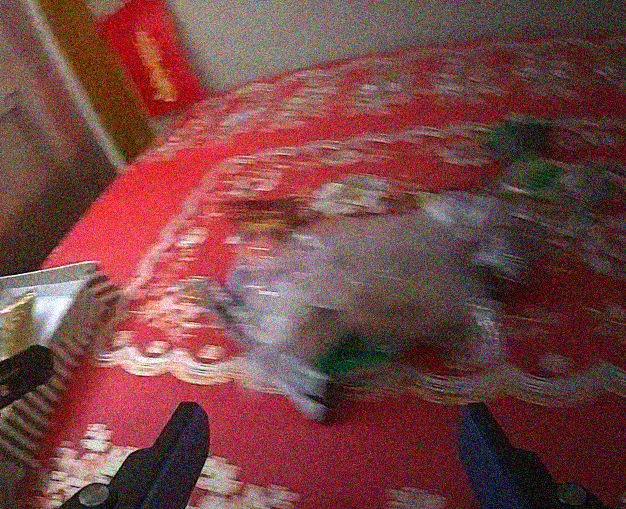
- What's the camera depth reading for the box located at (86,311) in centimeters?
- 31.7 centimetres
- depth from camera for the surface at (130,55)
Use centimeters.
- 75.3 centimetres
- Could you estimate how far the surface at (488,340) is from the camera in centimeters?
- 20.3 centimetres
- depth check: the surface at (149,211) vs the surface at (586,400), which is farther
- the surface at (149,211)
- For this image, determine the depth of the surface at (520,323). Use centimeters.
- 20.4 centimetres
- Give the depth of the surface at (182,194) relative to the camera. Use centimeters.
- 45.9 centimetres
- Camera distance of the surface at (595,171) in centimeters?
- 26.7 centimetres
